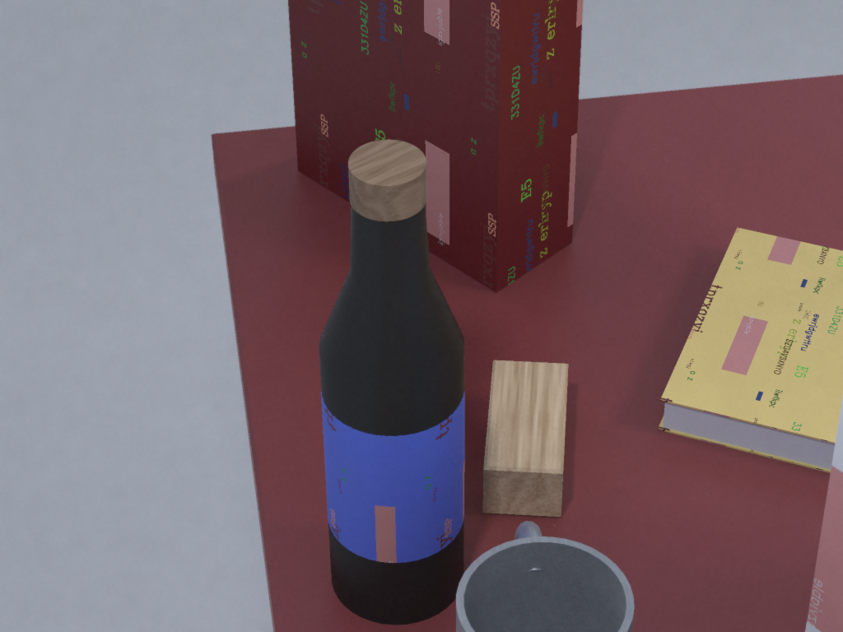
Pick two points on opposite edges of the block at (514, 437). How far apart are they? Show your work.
True size ≈ 3.6 cm
Edge pixels: (486, 436), (564, 440)
Size in the image = √((564 - 486)² + (440 - 436)²) = 78 px
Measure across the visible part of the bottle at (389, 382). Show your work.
True size ≈ 5.8 cm
Edge pixels: (321, 382), (463, 382)
Size in the image = 463 - 321 = 142 px
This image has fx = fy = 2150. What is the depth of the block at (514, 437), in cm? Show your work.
Depth = focal length × true size / size in the image = 2150 × 3.6 / 78 = 99.2 cm
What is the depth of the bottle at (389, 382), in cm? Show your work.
Depth = focal length × true size / size in the image = 2150 × 5.8 / 142 = 87.8 cm
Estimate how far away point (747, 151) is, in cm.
121.7
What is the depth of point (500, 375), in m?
1.028
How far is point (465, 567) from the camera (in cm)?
97.5
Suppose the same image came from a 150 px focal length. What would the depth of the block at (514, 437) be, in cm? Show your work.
Depth = focal length × true size / size in the image = 150 × 3.6 / 78 = 6.9 cm
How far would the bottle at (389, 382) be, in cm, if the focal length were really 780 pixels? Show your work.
Depth = focal length × true size / size in the image = 780 × 5.8 / 142 = 31.9 cm
